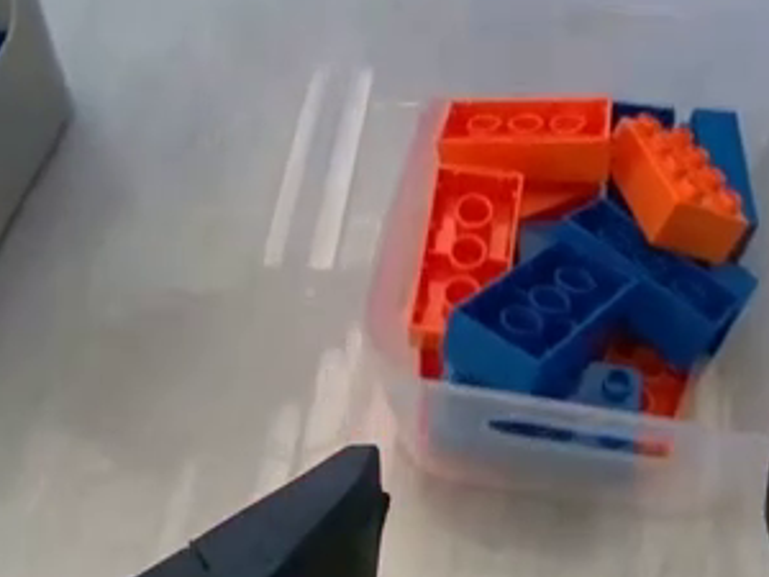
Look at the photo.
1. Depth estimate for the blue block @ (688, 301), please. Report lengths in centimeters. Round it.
Around 28 cm.
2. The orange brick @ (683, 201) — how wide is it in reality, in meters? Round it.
Just about 0.03 m.
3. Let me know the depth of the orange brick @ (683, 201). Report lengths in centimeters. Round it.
Roughly 28 cm from the viewpoint.
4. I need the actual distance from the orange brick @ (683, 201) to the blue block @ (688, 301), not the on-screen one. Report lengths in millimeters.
35 mm or so.
